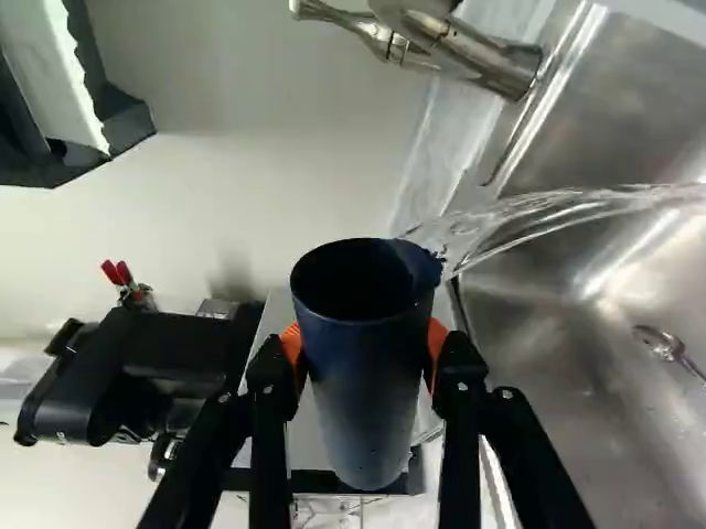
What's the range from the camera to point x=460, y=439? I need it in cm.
Approximately 10cm.
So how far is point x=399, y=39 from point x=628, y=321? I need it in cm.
They're about 43cm apart.
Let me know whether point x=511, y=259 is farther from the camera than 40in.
No
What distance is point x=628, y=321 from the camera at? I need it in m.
Maybe 0.33m.
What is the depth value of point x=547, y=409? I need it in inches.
The depth is 11in.
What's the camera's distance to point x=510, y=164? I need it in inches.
That's 13in.
